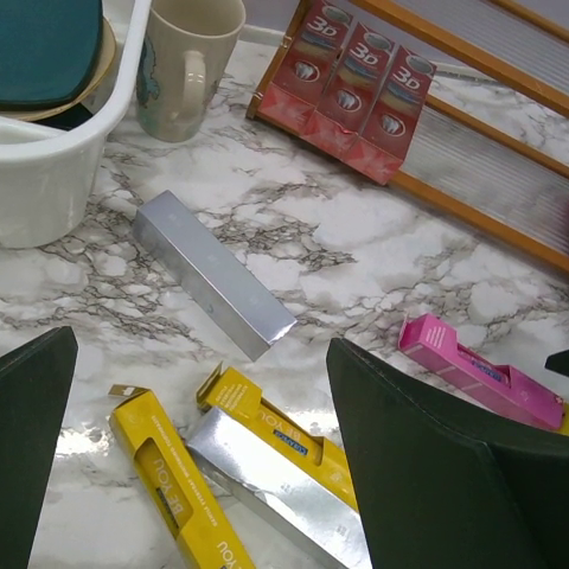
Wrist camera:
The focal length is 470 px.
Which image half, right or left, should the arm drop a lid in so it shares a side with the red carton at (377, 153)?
Right.

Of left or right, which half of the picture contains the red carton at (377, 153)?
Right.

